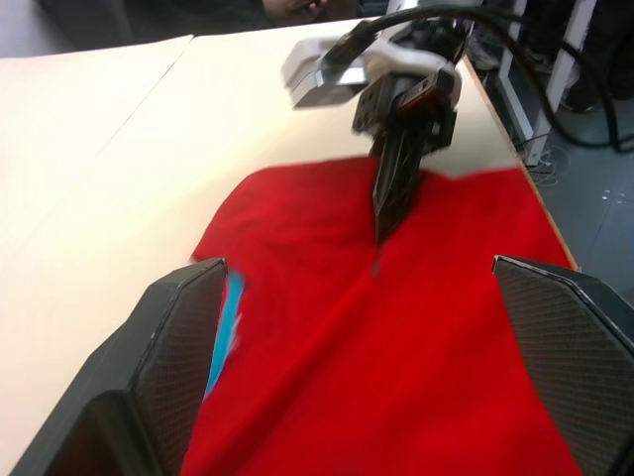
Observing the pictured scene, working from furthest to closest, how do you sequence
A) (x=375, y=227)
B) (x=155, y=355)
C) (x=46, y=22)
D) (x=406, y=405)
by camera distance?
(x=46, y=22) > (x=375, y=227) > (x=406, y=405) > (x=155, y=355)

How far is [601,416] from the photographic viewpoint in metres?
0.064

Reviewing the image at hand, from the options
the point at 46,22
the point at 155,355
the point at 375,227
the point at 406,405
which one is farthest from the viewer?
the point at 46,22

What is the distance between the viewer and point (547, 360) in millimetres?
79

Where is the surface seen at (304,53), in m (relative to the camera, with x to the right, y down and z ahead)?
(-0.008, -0.113, 0.238)

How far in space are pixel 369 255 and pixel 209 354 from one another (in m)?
0.166

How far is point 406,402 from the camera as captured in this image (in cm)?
17.5

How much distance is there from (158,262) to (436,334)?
0.183m

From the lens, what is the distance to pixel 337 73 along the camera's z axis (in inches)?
9.29

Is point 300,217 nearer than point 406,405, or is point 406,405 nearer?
point 406,405

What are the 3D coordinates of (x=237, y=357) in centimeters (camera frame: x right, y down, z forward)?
(-4.2, 6.3, 20.5)

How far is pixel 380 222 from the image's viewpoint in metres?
0.247

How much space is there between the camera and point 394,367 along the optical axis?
7.44 inches

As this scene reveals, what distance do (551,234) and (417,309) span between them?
100 mm

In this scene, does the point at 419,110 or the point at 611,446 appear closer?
the point at 611,446

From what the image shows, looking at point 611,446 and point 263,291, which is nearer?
point 611,446

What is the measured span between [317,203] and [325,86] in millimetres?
78

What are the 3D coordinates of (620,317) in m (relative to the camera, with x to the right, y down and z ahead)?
(0.050, 0.013, 0.064)

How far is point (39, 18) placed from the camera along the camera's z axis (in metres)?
0.792

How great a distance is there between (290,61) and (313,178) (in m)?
0.085

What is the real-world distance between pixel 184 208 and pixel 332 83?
148 mm

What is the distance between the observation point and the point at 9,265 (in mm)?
287

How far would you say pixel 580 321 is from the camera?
0.068m
